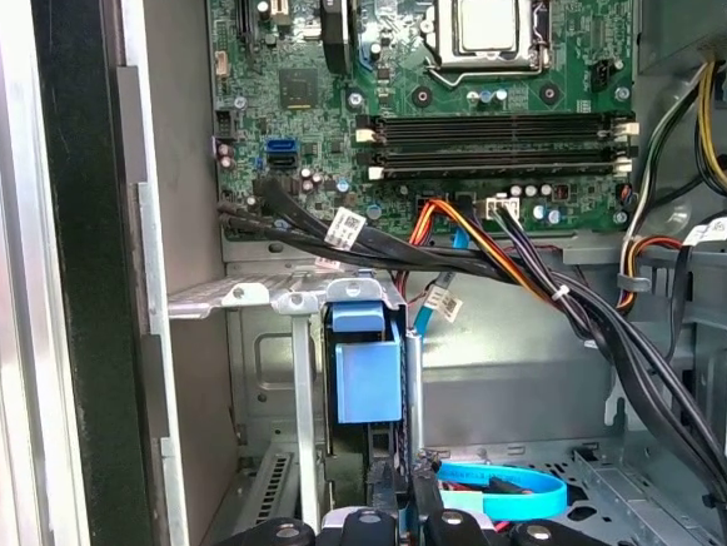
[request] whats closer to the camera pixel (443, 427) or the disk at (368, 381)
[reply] disk at (368, 381)
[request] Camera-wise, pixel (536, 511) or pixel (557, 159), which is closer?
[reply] pixel (536, 511)
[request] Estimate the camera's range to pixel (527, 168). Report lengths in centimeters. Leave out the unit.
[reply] 27.5
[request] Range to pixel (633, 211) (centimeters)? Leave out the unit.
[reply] 29.4
